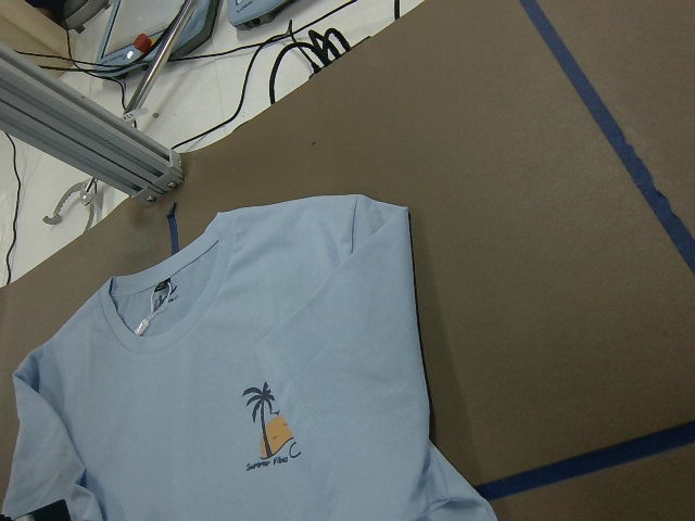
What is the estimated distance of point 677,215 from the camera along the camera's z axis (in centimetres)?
30.1

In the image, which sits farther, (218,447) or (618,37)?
(218,447)

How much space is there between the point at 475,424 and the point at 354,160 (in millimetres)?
243

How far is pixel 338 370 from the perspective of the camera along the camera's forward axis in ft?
1.24

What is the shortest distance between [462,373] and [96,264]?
0.46 meters

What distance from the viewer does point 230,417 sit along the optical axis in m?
0.42

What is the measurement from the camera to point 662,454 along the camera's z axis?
26.6cm

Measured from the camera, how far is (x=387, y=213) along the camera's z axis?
1.328ft

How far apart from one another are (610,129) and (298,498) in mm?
338

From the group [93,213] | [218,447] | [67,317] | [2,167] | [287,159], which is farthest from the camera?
[2,167]

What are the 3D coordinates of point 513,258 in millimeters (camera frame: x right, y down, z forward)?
(112, 0, 343)

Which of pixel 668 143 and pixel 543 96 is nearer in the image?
pixel 668 143

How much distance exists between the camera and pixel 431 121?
41.6 cm

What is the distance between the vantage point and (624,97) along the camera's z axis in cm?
34.1

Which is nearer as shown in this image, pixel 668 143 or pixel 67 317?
pixel 668 143

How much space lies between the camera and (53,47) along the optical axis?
3.564 feet

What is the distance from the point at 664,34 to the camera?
342 millimetres

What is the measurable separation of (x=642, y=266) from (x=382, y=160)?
0.704 ft

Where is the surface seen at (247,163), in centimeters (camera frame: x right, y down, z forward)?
(-10.5, -9.8, 51.6)

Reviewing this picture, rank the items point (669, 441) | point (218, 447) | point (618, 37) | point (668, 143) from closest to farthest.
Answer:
1. point (669, 441)
2. point (668, 143)
3. point (618, 37)
4. point (218, 447)

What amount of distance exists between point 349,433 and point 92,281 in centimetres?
39.1

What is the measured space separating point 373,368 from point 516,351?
0.10 m

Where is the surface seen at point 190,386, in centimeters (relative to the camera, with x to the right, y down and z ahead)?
(-14.2, 11.5, 45.2)
